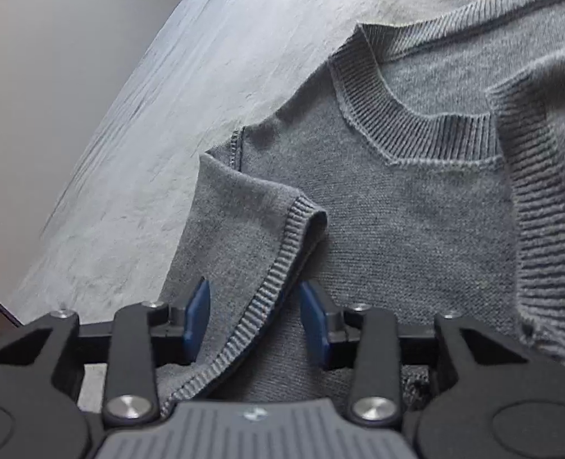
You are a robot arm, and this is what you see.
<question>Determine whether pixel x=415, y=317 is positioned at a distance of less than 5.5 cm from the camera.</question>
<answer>no</answer>
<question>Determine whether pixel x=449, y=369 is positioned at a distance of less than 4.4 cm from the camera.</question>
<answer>no</answer>
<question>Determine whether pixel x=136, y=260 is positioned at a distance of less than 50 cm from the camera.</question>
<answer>yes</answer>
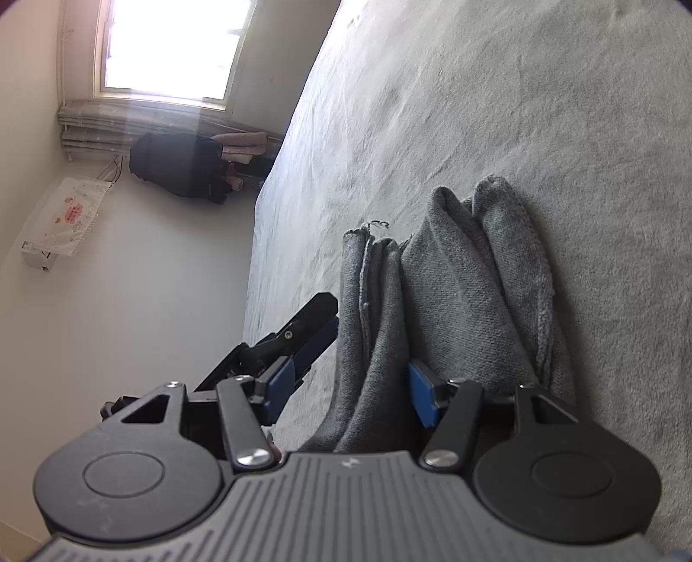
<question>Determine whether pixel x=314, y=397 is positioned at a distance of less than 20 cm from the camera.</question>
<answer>no</answer>
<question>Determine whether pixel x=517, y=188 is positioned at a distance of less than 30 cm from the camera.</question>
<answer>yes</answer>
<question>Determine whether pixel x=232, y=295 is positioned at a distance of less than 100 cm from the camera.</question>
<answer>no</answer>
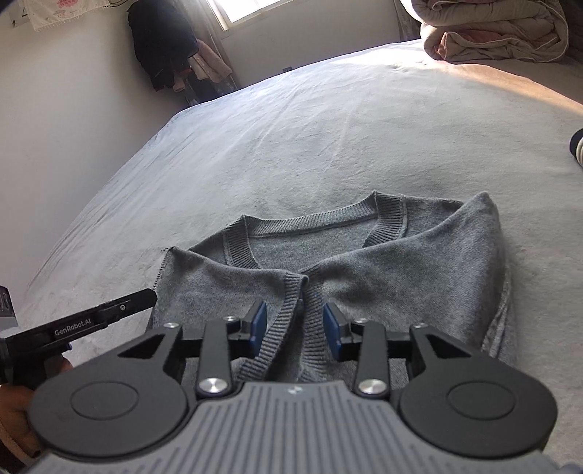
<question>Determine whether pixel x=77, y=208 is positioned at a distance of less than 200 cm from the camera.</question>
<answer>yes</answer>
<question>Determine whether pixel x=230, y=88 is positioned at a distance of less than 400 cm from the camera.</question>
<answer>yes</answer>
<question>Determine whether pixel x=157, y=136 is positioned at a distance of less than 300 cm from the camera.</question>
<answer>yes</answer>
